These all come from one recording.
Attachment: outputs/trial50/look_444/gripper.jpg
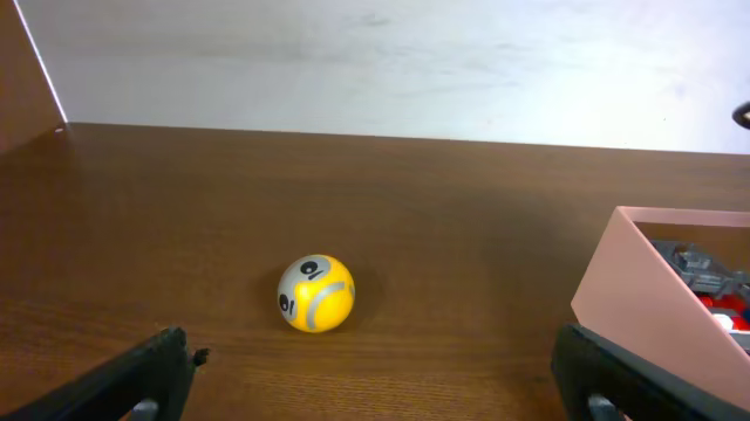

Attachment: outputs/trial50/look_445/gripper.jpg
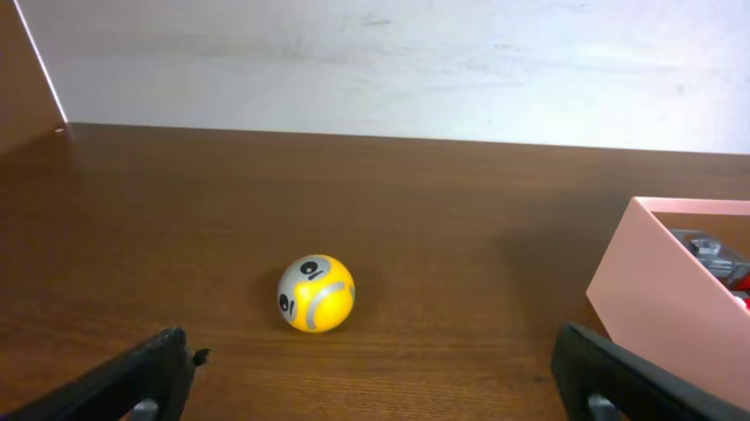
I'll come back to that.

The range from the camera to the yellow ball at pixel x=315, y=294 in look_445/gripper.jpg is 26.7 centimeters.
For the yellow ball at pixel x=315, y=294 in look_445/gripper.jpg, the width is 5.7 centimeters.
